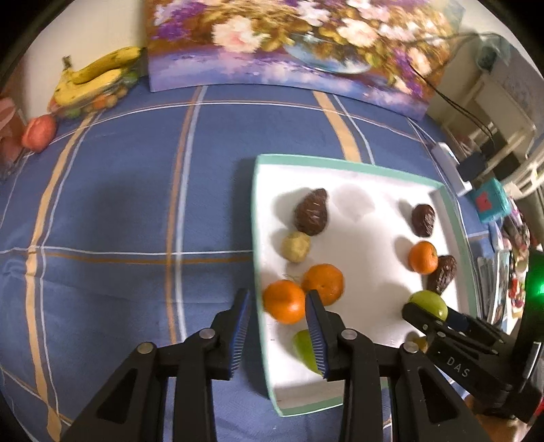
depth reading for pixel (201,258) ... 179 mm
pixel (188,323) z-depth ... 157 mm
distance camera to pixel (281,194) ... 212 mm
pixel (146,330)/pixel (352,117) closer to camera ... pixel (146,330)
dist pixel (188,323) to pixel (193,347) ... 109 mm
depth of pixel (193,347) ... 63 mm
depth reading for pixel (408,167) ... 277 mm
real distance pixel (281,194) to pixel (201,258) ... 102 mm
